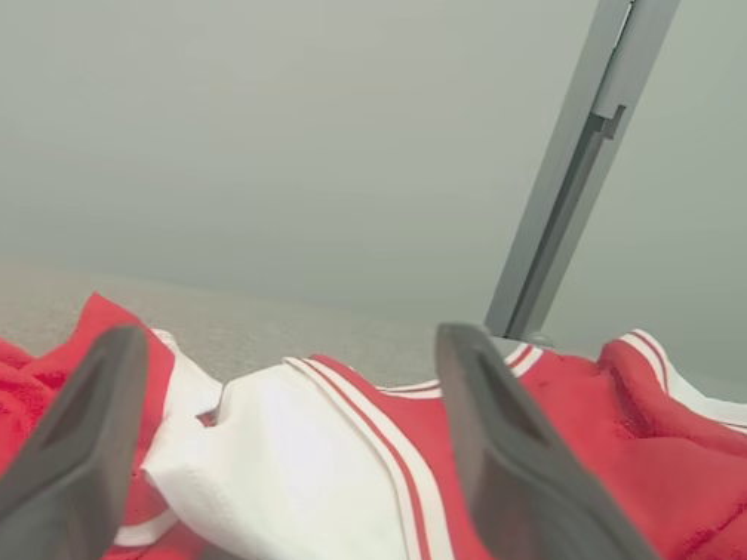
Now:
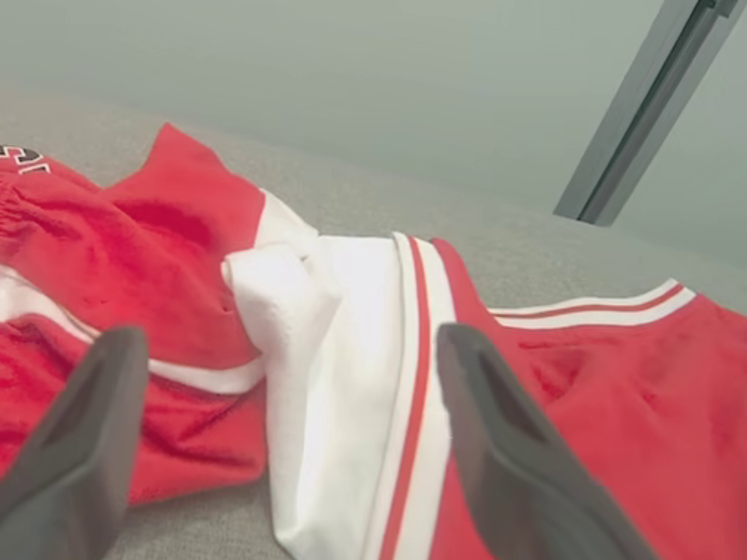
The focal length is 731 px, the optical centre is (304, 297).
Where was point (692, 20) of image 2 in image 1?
[582, 143]
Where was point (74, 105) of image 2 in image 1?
[19, 273]
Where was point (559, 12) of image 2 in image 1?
[464, 146]
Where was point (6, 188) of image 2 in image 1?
out of view
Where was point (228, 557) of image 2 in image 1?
out of view
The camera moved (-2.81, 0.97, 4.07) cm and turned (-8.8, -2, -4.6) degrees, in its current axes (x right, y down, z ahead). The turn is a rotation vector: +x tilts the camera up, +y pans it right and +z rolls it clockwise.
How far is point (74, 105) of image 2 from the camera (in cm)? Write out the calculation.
In image 1: (19, 273)
Lens distortion: small
Without the rotation = (19, 273) rotated by (8.8, 2, 4.6) degrees = (50, 138)
Shift in y = 138 − 105 = 33 px
Pixels from centre = 138 − 297 = -159 px
Depth = (focal length × move down − pixels from centre × move ahead) ÷ shift = (731 × 0.97 − (-159) × 4.07) ÷ 33 = (709.07 − (-647.13)) ÷ 33 = 1356.2 ÷ 33 = 41.1 cm
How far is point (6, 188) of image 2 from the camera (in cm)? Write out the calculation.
In image 1: out of view, so can't triangulate
Depth ≈ 21.5 cm
